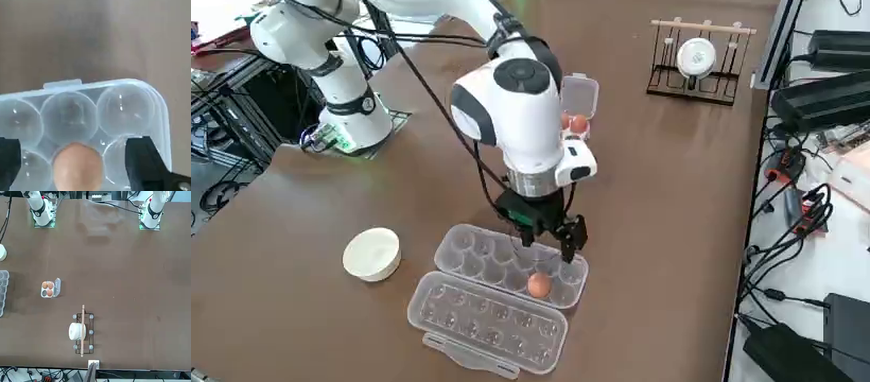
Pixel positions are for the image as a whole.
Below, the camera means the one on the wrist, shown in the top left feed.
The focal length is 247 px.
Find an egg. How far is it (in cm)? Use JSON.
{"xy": [77, 170], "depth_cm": 19.7}
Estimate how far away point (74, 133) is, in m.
0.218
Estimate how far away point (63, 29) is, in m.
0.222
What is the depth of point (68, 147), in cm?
21.2
